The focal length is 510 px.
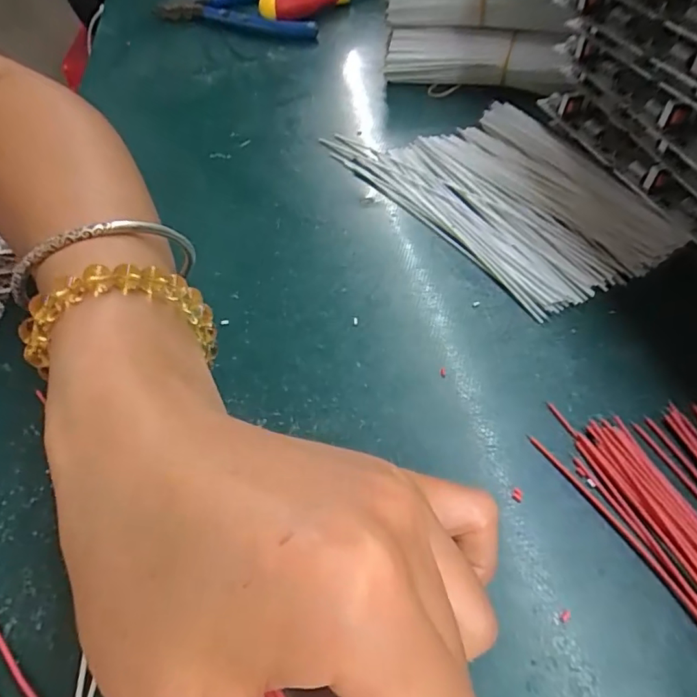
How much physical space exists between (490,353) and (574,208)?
9.7 cm

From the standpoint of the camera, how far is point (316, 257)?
0.816ft

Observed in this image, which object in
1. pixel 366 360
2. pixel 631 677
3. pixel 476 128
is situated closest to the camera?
pixel 631 677

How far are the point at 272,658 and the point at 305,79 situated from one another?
14.24 inches

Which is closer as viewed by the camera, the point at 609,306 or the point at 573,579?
the point at 573,579

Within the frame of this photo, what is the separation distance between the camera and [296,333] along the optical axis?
0.222 meters

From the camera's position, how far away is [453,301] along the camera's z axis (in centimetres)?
22.7

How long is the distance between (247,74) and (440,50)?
5.45 inches

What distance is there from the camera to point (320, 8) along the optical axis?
0.372 m

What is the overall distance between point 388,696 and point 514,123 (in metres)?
0.301

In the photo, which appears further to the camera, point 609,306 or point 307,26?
point 307,26

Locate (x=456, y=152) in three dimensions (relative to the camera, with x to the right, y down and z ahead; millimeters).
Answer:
(62, -112, 289)

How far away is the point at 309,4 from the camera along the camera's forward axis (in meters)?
0.367

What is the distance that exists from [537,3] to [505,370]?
0.224m

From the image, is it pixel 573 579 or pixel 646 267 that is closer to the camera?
pixel 573 579

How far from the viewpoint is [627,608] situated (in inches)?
5.95

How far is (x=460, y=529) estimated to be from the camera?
13.9 centimetres

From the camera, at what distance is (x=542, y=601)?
6.05 inches

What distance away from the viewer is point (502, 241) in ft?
0.800

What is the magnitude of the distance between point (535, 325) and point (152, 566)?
0.572 ft

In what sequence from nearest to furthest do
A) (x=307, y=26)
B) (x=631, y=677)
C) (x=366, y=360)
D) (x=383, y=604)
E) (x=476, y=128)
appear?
(x=383, y=604) → (x=631, y=677) → (x=366, y=360) → (x=476, y=128) → (x=307, y=26)

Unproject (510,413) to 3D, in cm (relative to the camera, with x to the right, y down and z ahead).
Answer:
(6.2, 2.5, 19.3)

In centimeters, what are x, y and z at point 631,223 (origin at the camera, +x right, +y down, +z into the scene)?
(13.3, -5.9, 23.8)
